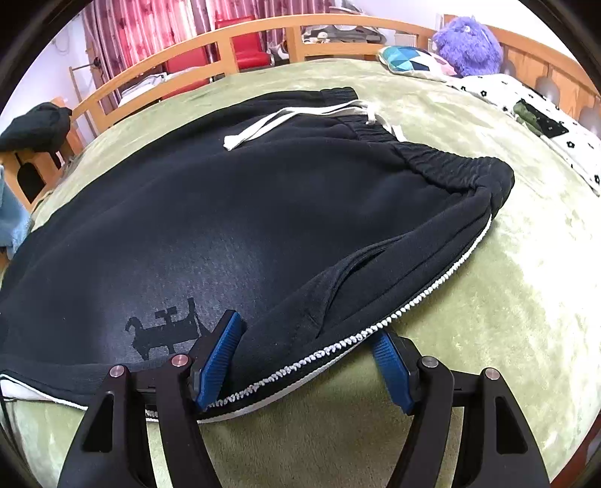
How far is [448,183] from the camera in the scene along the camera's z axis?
144mm

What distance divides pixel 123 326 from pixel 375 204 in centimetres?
18.5

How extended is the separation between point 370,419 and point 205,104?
0.704 metres

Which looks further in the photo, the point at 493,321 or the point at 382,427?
the point at 493,321

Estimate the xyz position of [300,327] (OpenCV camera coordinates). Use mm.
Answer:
(-2, 31, 98)

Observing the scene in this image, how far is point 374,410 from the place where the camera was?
92mm

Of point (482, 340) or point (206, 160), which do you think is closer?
point (482, 340)

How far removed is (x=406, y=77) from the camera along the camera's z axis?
56.0 centimetres

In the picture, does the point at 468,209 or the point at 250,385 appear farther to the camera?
the point at 468,209

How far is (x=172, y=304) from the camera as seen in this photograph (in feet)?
0.390

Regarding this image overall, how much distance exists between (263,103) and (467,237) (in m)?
0.309

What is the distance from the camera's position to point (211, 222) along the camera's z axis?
141mm

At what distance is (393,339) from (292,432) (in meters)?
0.067

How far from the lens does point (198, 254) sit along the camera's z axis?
0.434 feet

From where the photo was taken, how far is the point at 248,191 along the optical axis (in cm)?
14.6

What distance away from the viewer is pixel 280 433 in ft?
0.296

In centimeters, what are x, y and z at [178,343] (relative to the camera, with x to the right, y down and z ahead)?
(-6.9, 4.8, 10.7)
